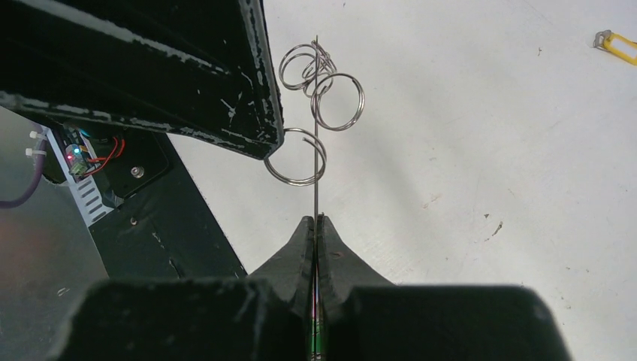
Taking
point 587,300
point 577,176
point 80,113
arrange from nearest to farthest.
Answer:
1. point 80,113
2. point 587,300
3. point 577,176

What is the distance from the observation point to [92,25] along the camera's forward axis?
0.063 meters

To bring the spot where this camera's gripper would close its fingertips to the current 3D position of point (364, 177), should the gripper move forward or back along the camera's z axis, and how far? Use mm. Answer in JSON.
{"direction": "forward", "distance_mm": 197}

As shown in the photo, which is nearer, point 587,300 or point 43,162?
point 587,300

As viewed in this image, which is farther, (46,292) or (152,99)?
(46,292)

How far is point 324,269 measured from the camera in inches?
3.33

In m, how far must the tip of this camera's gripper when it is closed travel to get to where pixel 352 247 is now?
0.189

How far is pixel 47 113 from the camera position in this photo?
0.069m

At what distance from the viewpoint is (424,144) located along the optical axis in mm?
351

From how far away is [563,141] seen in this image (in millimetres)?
338

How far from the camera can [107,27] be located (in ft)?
0.211

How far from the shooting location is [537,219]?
12.56 inches

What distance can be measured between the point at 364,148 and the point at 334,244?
26.1 centimetres

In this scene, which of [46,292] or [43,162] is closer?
[46,292]

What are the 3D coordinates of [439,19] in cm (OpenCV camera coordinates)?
(14.6, -19.8, 39.0)

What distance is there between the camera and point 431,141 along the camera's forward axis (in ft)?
1.150

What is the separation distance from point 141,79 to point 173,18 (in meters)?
0.017

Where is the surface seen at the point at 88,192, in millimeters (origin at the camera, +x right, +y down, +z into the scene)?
(-268, 11, 373)

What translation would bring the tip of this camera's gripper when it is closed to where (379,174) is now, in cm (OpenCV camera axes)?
(6.6, -2.8, 19.7)

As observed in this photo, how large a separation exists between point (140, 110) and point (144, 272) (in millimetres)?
317

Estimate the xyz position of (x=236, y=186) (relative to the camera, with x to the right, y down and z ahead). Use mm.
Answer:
(-91, 3, 358)

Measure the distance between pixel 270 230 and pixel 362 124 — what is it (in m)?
0.154

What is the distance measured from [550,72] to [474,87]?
8.6 cm

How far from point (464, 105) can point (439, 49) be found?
0.077m

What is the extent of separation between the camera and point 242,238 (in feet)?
1.122

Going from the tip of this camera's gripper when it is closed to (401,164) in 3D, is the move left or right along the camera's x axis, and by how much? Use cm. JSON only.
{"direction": "right", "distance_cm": 9.0}

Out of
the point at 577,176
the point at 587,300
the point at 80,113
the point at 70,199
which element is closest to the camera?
the point at 80,113
